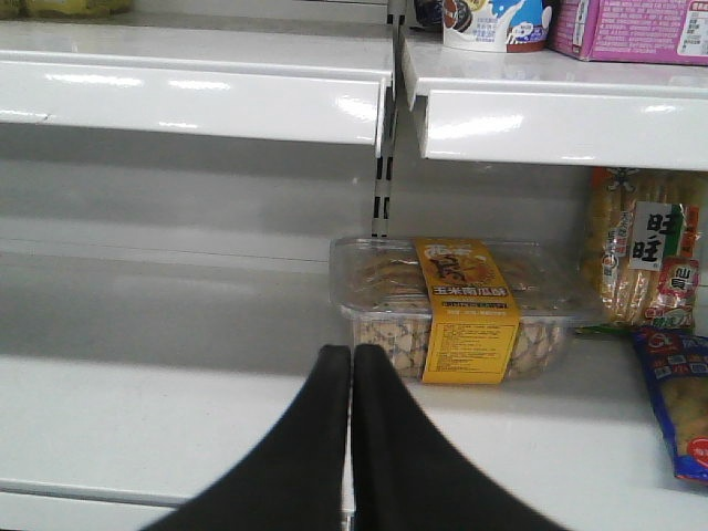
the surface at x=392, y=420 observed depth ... 85 millimetres.
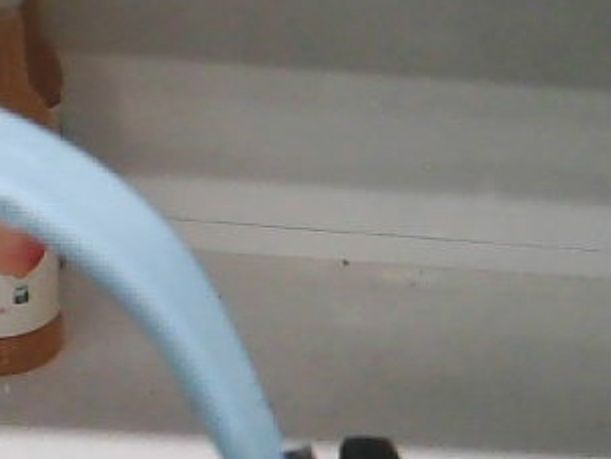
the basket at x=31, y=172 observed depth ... 94 millimetres.
